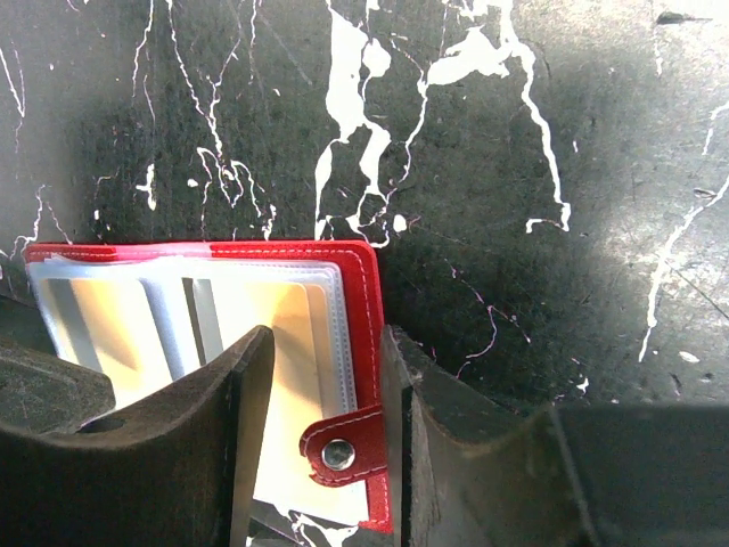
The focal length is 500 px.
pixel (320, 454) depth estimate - 138 millimeters
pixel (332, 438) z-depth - 139 millimeters
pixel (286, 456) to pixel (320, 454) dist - 38 millimeters
